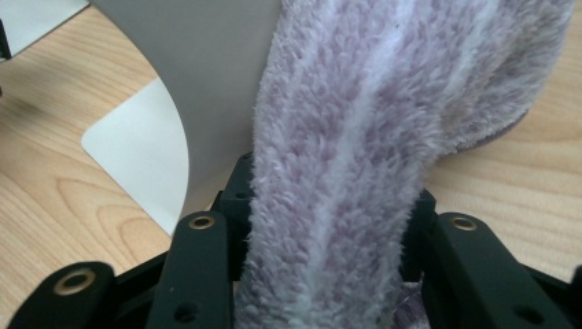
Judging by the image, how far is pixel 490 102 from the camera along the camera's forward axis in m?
0.080

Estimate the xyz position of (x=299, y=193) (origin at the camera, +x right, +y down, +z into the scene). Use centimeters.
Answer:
(0.2, 0.6, 6.3)

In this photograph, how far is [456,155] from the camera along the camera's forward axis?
0.414 ft

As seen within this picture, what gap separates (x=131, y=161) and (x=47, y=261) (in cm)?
5.1

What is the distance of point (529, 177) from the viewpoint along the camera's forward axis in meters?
0.118

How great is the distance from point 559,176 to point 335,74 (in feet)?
0.375

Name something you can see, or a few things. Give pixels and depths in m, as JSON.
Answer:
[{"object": "towel", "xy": [371, 158], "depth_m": 0.060}]

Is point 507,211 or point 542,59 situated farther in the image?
point 507,211

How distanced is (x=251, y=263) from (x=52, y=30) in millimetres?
251

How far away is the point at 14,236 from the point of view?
12.6 cm

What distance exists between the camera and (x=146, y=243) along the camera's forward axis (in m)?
0.118

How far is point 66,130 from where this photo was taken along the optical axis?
0.158 metres

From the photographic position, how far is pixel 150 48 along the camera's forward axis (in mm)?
81

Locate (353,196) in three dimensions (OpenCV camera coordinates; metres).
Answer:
(0.013, 0.007, 0.060)

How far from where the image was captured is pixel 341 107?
6.0 cm

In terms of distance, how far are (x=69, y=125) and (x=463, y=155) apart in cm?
19.6

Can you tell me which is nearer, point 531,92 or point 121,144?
point 531,92

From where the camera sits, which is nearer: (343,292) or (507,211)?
(343,292)
